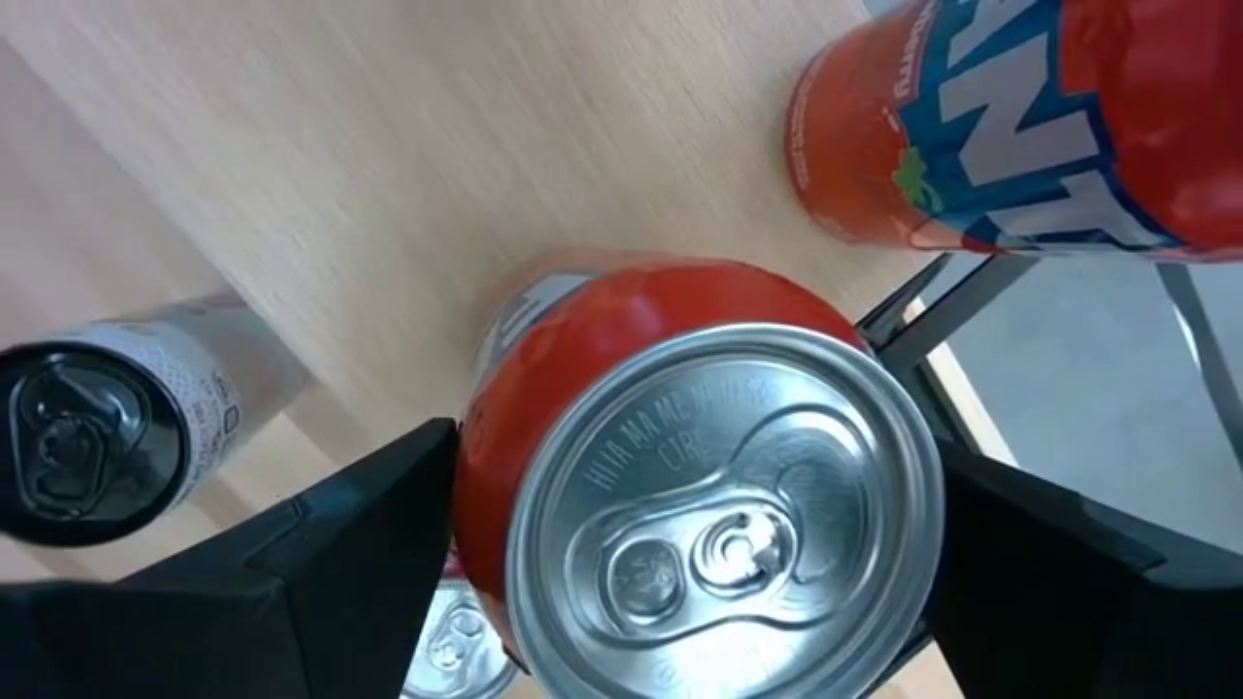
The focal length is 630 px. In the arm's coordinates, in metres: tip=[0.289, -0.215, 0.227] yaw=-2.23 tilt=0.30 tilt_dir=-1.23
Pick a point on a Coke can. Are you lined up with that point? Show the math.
Coke can: pixel (702, 498)
Where the gripper would land: (678, 450)
Offset right in the image: about -0.005 m, after correcting for the viewing angle (in raw pixels, the point is right of the landing spot)
Offset up in the image: about 0.001 m
Image right, in the arm's axes = (cos(yaw), sin(yaw)) = (cos(-2.23), sin(-2.23)) = (-0.612, -0.790)
Image up, in the arm's axes = (-sin(yaw), cos(yaw)) = (0.790, -0.612)
Move = offset right * image right + offset up * image up = -0.005 * (-0.612, -0.790) + 0.001 * (0.790, -0.612) = (0.004, 0.003) m
Goal = tip + move = (0.289, -0.215) + (0.004, 0.003) = (0.293, -0.212) m
Length of the move = sqrt(0.004^2 + 0.003^2) = 0.005 m
Lined up (within 0.02 m)? 0.005 < 0.02, so yes
